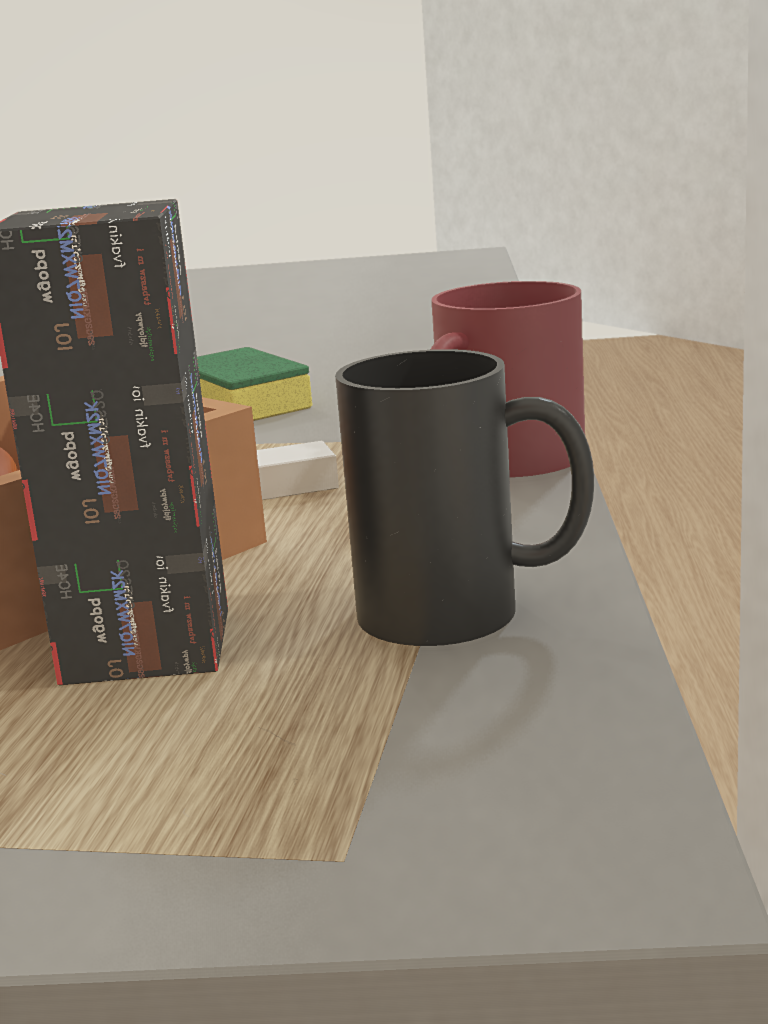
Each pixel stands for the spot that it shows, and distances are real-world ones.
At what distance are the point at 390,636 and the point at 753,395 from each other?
1.191 m

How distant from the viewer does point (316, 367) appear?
43.18 inches

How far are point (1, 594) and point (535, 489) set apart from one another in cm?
31.0

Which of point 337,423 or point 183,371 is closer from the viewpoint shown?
point 183,371

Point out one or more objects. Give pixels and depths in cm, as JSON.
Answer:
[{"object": "box", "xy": [112, 439], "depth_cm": 52.9}, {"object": "sponge", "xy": [256, 381], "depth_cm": 94.1}]

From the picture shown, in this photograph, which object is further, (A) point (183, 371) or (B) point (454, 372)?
(B) point (454, 372)

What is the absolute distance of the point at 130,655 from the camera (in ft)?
1.837

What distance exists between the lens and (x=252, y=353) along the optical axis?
1.016 metres

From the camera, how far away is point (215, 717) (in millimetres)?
526

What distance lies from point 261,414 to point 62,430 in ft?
1.400

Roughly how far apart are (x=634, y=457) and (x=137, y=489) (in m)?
3.286

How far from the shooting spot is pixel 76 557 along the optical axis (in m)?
0.544

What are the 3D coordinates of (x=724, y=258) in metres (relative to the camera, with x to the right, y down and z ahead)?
(1.232, -0.917, 4.804)

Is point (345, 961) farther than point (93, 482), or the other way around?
point (93, 482)

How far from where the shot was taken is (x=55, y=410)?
20.63 inches

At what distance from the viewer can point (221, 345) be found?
121.0 cm

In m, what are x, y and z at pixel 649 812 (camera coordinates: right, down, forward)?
(0.088, 0.099, 0.440)

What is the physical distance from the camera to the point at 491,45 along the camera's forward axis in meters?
5.563
